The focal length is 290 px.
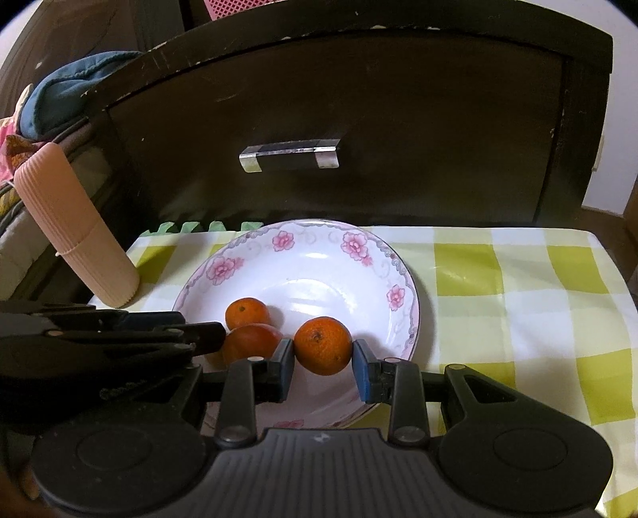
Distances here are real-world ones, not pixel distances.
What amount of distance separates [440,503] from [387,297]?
0.178m

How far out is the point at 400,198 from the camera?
0.257 m

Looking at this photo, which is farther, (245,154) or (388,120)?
(245,154)

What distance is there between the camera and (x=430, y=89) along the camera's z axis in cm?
17.7

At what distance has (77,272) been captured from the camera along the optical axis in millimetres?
226

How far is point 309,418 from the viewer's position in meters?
0.164

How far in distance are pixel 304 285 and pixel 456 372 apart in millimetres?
172

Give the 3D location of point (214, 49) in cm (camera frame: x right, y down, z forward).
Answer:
(-8.9, -19.1, 18.3)

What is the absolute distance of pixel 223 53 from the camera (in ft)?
0.610

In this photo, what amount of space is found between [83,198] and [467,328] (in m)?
0.346

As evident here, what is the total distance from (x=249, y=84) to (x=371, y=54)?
0.105 metres

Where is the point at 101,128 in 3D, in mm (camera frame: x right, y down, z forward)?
(-279, -190, 265)

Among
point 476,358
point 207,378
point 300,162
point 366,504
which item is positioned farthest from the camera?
point 300,162

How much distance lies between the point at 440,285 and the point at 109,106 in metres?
0.402

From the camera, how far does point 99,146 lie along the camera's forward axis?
0.290m

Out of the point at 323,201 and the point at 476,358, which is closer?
the point at 476,358

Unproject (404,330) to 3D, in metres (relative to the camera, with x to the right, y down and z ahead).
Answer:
(0.052, 0.034, 0.178)

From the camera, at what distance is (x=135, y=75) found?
20.6 cm

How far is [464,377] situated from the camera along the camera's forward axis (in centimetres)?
8.0

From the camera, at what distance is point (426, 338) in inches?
7.91

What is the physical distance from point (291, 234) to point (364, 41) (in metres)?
0.173

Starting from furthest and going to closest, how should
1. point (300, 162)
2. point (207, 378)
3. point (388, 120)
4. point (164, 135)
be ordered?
point (164, 135) > point (300, 162) > point (388, 120) > point (207, 378)

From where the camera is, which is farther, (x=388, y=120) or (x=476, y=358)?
(x=388, y=120)
